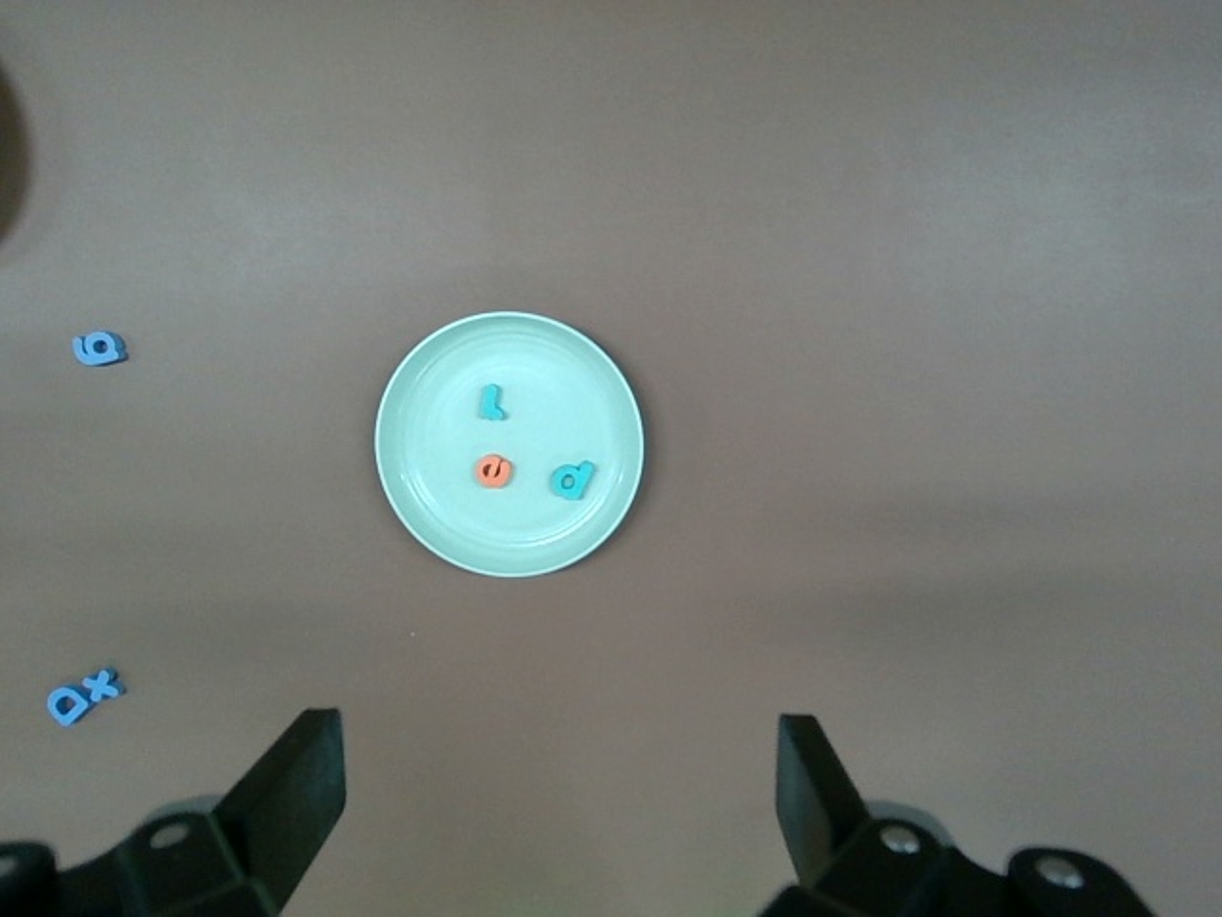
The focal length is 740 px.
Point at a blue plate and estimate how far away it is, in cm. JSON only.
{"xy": [516, 386], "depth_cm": 56.0}
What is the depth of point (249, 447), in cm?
57.8
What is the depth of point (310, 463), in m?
0.58
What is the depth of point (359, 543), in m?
0.59
